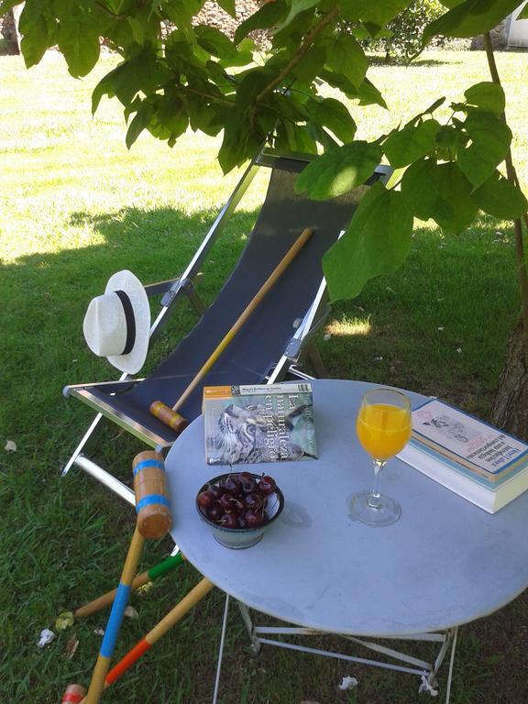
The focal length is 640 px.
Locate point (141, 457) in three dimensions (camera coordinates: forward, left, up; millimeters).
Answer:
(1491, 286, -248)

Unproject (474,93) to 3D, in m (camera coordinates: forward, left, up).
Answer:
(1.20, -0.40, 0.49)

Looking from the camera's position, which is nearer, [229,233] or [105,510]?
[105,510]

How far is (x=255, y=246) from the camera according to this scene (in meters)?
3.08

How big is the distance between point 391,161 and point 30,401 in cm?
258

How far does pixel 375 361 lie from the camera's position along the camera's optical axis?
343 centimetres

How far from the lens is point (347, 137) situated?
73.0 inches

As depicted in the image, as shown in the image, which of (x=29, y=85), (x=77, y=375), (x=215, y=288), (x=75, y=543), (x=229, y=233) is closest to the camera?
(x=75, y=543)

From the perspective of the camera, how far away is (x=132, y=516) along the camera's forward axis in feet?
8.21

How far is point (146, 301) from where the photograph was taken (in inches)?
106

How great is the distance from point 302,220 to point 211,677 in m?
1.92

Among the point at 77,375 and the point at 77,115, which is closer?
the point at 77,375

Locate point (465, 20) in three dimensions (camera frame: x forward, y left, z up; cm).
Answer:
(107, -34, 56)

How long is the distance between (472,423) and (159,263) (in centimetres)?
339

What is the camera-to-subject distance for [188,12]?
64.3 inches

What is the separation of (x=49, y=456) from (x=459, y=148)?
233cm

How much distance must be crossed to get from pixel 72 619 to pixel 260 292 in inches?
59.3

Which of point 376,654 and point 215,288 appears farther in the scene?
point 215,288

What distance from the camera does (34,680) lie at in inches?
75.9

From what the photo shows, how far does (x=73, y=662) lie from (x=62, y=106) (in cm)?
915

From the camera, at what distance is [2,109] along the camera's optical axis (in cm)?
952

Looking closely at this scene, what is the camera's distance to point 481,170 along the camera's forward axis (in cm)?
102

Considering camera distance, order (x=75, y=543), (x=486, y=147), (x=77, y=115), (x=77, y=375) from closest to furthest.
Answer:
(x=486, y=147) < (x=75, y=543) < (x=77, y=375) < (x=77, y=115)
